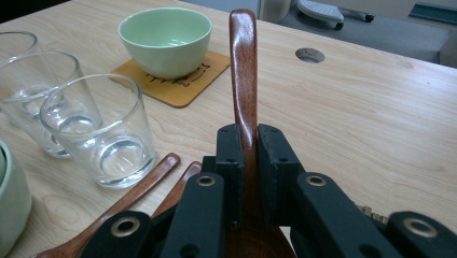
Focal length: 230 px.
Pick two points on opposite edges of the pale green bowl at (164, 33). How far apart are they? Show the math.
True span ≈ 10.2 cm
Edge pixels: (124, 43), (208, 43)
Span in pixels = 208 - 124 = 84 px
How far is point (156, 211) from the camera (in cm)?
20.1
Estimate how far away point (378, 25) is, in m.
1.85
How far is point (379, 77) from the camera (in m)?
0.36
